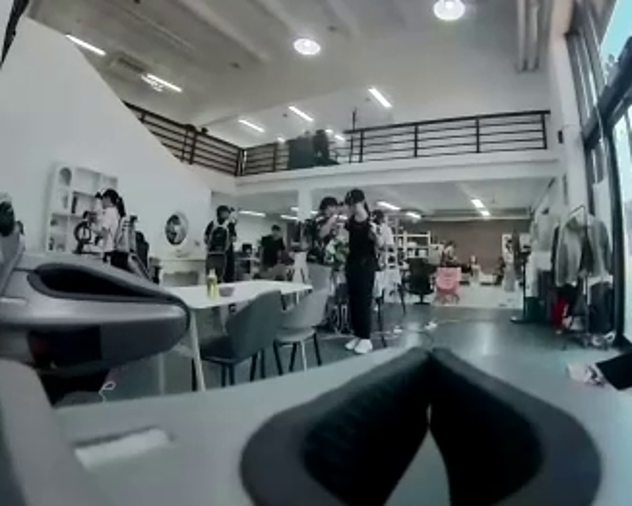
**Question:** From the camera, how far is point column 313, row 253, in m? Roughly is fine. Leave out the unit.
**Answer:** 4.03

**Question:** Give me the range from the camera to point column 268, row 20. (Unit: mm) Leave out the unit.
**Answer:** 5902

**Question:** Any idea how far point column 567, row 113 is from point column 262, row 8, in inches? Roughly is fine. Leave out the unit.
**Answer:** 262

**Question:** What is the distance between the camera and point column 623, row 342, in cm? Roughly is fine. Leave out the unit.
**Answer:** 185

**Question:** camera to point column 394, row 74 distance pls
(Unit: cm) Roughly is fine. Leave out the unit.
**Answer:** 566

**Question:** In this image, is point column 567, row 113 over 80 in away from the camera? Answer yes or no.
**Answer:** Yes

